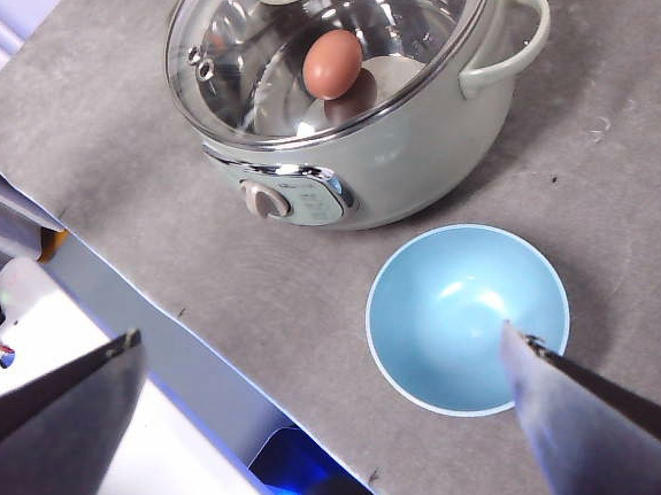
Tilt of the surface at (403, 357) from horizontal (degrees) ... 61
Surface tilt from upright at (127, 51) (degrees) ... 90
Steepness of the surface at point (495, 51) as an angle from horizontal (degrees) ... 73
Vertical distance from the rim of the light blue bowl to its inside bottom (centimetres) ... 4.8
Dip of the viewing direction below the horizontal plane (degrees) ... 58
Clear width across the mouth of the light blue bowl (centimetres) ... 11.2
